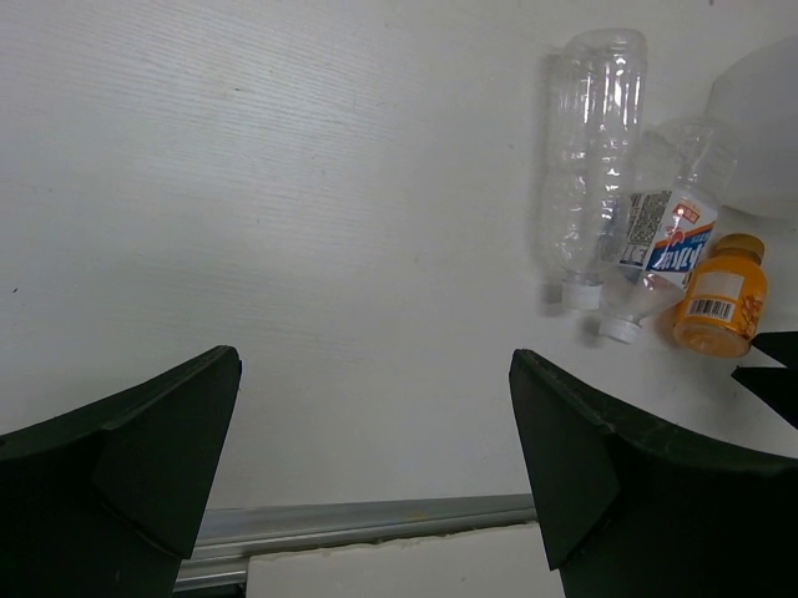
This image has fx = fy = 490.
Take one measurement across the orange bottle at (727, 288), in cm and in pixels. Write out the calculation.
Actual size ≈ 12.4 cm
Edges: (706, 353), (745, 234)
Size in the image = sqrt((745 - 706)^2 + (353 - 234)^2) = 125 px
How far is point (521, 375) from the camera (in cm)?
13.8
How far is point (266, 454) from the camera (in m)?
0.363
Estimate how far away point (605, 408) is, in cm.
9.5
